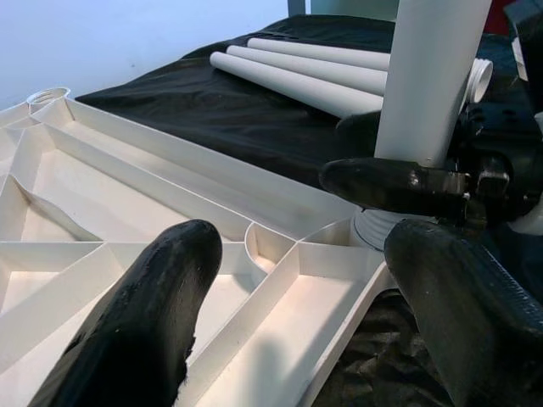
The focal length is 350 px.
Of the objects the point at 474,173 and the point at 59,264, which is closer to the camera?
the point at 474,173

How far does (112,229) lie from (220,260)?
0.229 m

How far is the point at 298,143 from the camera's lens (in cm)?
38.4

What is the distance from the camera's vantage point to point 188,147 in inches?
12.66

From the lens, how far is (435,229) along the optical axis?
85 mm

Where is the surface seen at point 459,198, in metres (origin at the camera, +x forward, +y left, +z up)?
(0.157, -0.084, 0.002)

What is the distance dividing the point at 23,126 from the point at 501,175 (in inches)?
19.77

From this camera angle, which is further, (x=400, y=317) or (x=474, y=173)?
(x=400, y=317)

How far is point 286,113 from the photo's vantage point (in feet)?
1.432

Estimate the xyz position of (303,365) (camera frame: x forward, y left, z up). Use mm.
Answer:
(188, -15, -89)

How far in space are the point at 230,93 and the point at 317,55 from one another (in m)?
0.136

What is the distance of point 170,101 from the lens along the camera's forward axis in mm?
487

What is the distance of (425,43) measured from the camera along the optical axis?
0.141m

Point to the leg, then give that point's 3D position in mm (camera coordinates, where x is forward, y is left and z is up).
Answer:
(428, 76), at (147, -66, 54)

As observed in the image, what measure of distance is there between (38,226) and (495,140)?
34.5cm

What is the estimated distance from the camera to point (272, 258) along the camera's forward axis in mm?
244

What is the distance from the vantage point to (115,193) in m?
0.331

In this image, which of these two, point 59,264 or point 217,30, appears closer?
point 59,264
